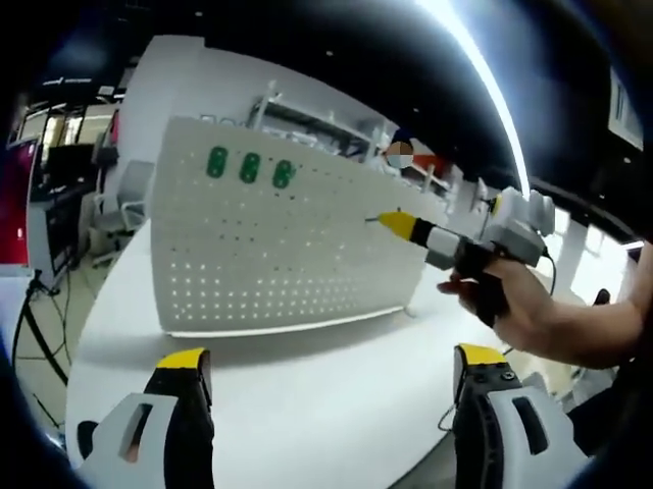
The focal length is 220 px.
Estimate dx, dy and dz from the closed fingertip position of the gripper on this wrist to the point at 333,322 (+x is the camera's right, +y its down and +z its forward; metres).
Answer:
(0.011, 0.133, 0.402)

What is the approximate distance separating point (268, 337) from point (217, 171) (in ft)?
1.08

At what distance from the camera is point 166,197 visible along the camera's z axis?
0.769 feet

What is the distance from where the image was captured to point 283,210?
1.121ft

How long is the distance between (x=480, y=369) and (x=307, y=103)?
3195 millimetres

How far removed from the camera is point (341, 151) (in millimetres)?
3037

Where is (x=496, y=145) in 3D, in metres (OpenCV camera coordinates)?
(3.057, -1.917, 2.757)

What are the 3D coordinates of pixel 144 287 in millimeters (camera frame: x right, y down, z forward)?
(-461, 95, 387)

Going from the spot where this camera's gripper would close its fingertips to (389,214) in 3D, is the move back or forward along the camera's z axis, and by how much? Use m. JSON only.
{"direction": "forward", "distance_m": 0.101}

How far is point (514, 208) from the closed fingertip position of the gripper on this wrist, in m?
0.20

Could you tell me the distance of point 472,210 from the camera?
182.0cm

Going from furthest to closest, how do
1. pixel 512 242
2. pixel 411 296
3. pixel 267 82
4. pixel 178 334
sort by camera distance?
pixel 267 82
pixel 411 296
pixel 178 334
pixel 512 242

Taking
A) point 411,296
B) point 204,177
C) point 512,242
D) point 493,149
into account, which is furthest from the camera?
point 493,149

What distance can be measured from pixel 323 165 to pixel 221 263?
0.23 meters

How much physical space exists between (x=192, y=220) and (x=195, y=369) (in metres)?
0.26

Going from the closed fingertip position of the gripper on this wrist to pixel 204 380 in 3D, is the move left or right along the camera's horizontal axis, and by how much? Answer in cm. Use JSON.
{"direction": "left", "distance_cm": 5.5}

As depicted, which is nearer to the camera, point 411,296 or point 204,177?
point 204,177

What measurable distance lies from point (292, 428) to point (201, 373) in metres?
0.26

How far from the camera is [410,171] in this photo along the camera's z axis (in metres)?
3.28

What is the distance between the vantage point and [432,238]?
19.0 cm

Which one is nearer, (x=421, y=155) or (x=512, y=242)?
(x=512, y=242)

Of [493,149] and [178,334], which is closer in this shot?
[178,334]

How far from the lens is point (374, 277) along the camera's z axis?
0.54 meters

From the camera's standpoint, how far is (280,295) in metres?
0.41

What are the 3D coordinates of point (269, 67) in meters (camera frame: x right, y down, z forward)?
(-0.778, -2.364, 2.001)

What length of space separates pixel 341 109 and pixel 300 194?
312.9 centimetres

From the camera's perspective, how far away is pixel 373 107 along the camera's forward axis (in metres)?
2.88
